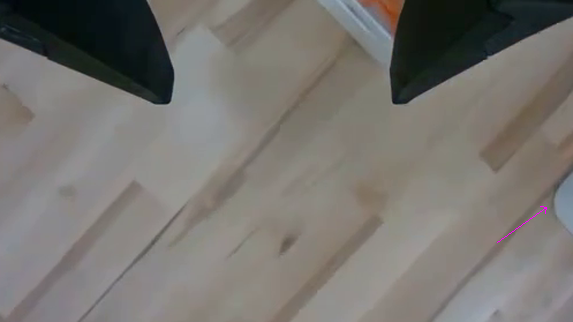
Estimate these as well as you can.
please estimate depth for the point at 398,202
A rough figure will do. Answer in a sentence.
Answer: The point at 398,202 appears at a camera distance of 0.31 metres.
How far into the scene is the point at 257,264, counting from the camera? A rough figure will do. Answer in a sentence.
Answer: The point at 257,264 appears at a camera distance of 0.32 metres.
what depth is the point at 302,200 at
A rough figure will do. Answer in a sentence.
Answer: The point at 302,200 lies at roughly 0.31 metres from the camera.
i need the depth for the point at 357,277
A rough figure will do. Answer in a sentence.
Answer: The camera sees the point at 357,277 at a depth of 0.32 metres.
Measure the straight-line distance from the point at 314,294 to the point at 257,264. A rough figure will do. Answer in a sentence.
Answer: The real-world distance between the point at 314,294 and the point at 257,264 is approximately 0.05 metres.
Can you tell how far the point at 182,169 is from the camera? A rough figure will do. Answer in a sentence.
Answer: From the viewpoint of this photo, the point at 182,169 is 0.31 metres away.
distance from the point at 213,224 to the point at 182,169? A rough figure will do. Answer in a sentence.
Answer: Measured point to point, the point at 213,224 and the point at 182,169 are 0.05 metres apart.
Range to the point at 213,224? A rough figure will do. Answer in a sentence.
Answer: The range from the camera to the point at 213,224 is 0.31 metres.
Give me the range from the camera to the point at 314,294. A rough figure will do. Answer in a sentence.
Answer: The distance from the camera to the point at 314,294 is 0.32 metres.
